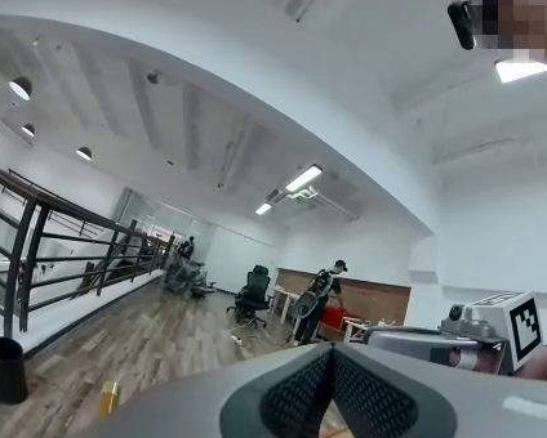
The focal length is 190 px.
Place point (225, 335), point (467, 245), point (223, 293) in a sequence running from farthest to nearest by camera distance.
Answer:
point (223, 293) → point (225, 335) → point (467, 245)

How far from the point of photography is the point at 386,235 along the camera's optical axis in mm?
3008

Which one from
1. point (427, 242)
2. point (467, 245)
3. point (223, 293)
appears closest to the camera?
point (467, 245)

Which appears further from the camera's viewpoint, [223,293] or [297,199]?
[223,293]

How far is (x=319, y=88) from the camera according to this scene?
159.8 centimetres

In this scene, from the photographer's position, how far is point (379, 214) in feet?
11.057

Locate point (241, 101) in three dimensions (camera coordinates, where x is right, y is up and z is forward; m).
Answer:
(-0.267, 0.877, 1.419)

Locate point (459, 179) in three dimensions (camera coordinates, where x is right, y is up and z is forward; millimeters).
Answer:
(2564, 688, 1965)

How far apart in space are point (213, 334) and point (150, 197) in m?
5.053

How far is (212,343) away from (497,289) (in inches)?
134.20

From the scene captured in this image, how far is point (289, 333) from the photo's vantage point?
3.543 meters

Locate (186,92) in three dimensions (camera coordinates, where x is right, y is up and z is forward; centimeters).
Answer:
(-163.7, 225.8, 328.9)

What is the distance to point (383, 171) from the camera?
169.7 centimetres

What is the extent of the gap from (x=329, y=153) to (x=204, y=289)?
4.236 meters

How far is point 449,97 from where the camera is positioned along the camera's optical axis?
135.8 centimetres

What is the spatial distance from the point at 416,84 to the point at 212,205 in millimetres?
5862

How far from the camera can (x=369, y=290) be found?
292.7 centimetres

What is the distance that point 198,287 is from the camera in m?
4.461

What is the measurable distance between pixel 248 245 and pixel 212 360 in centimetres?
445.2

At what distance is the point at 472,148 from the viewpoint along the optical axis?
1.580m

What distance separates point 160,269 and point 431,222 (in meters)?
6.644

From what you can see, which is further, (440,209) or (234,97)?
(440,209)
